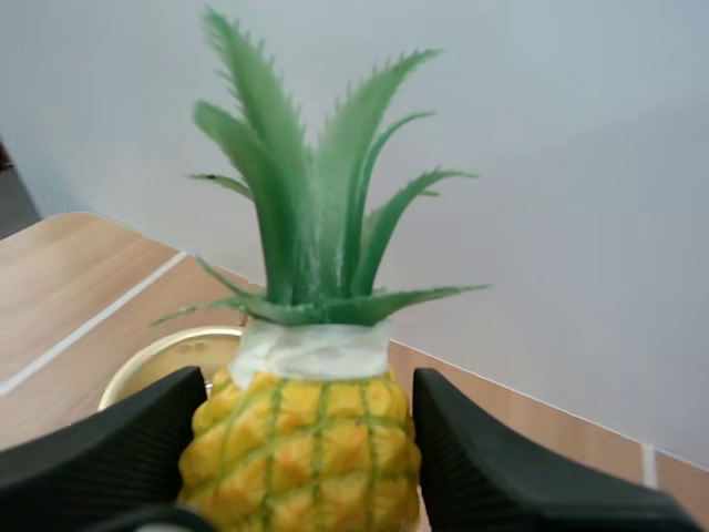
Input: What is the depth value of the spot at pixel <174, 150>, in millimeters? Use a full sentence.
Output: In camera coordinates, the spot at pixel <174, 150> has a depth of 494 millimeters.
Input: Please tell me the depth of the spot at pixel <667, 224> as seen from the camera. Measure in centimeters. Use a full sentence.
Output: Seen from the camera, the spot at pixel <667, 224> lies at a depth of 31.0 centimeters.
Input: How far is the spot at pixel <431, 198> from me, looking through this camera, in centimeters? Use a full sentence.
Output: The spot at pixel <431, 198> sits 38.4 centimeters from the camera.
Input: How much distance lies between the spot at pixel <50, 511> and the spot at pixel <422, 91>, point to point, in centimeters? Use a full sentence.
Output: The estimated distance from the spot at pixel <422, 91> to the spot at pixel <50, 511> is 33.2 centimeters.
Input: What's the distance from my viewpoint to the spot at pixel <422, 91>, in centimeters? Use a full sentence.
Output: From the lens, the spot at pixel <422, 91> is about 32.9 centimeters away.
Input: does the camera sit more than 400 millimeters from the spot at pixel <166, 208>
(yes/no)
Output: yes
